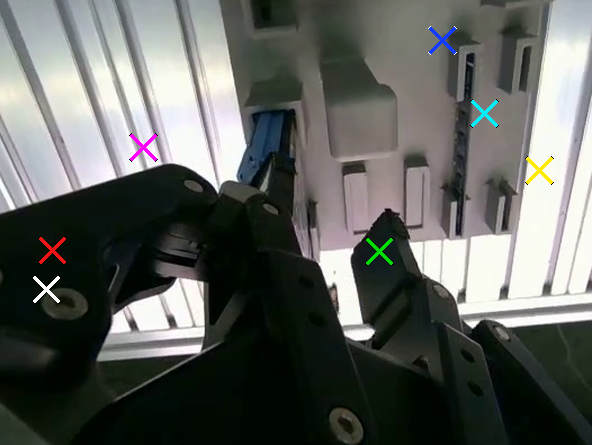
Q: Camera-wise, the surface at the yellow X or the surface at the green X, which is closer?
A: The surface at the green X is the nearer one.
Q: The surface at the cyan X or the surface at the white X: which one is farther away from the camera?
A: The surface at the cyan X, it's more distant.
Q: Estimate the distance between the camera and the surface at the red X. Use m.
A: 0.072 m from the camera.
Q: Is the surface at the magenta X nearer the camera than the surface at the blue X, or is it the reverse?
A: The surface at the blue X is the nearer one.
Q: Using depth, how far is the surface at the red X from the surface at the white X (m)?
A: Estimated: 0.009 m.
